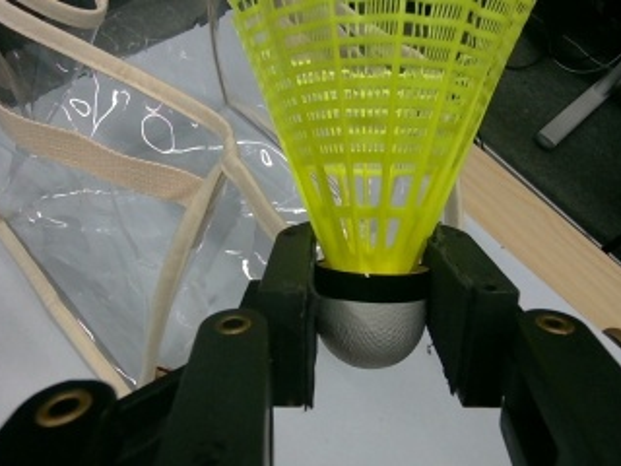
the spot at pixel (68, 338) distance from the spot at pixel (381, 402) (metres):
0.24
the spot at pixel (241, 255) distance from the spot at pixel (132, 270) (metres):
0.09
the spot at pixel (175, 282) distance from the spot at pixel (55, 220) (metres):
0.19
